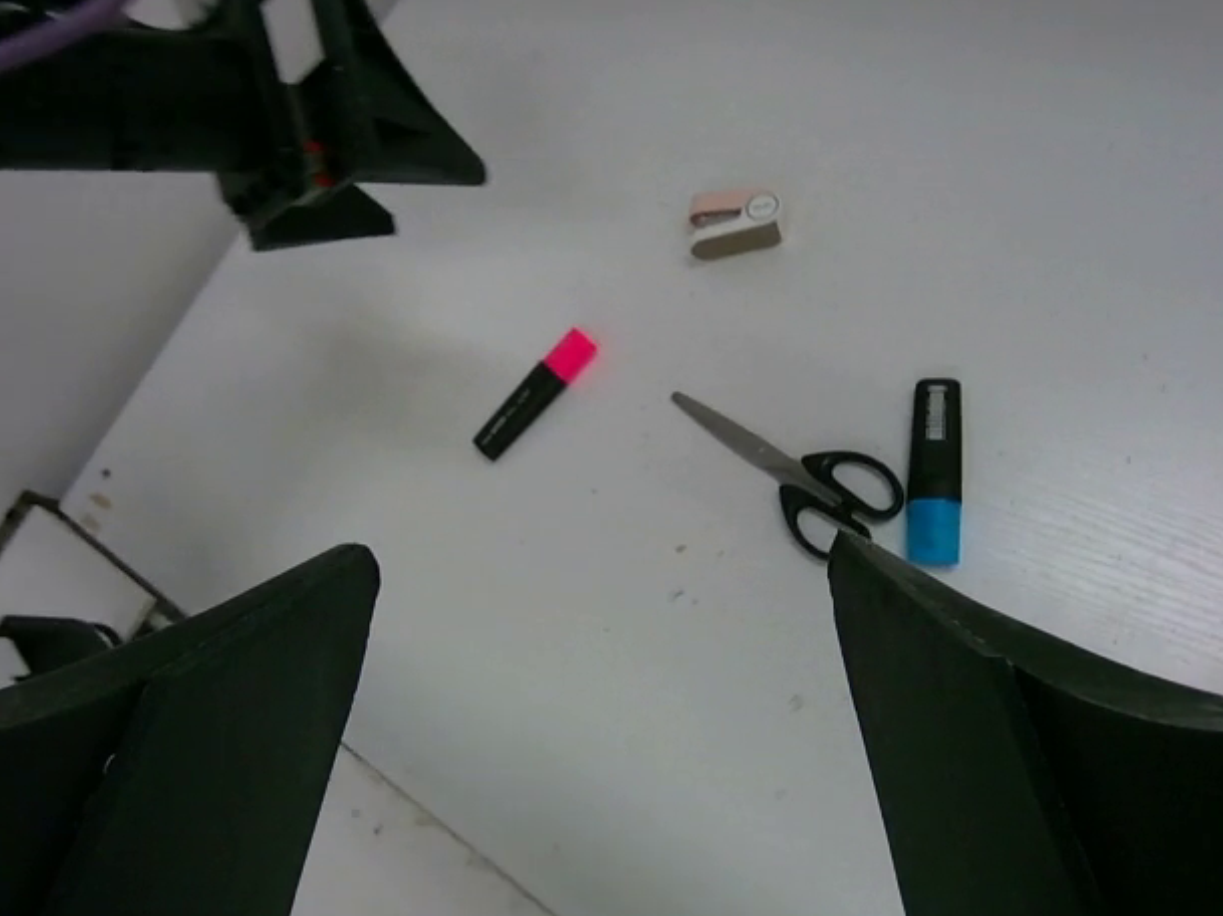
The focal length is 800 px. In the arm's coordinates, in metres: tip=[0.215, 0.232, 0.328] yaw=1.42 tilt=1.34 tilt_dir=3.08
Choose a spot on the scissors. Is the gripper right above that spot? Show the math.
Scissors: pixel (810, 487)
Going straight down, the gripper lands at: (826, 729)
Error right in the image ≈ 0.007 m, after correcting for the viewing angle (in raw pixels, the point is left of the landing spot)
Error up in the image ≈ 0.129 m
Image right, in the arm's axes = (cos(yaw), sin(yaw)) = (cos(1.42), sin(1.42)) = (0.150, 0.989)
Image up, in the arm's axes = (-sin(yaw), cos(yaw)) = (-0.989, 0.150)
Move = error right × image right + error up × image up = 0.007 × (0.150, 0.989) + 0.129 × (-0.989, 0.150) = (-0.127, 0.026) m
Target = tip + move = (0.215, 0.232) + (-0.127, 0.026) = (0.088, 0.258) m
Distance to move = √((-0.127)² + 0.026²) = 0.130 m
Lined up (within 0.02 m)? 0.130 ≥ 0.02, so no
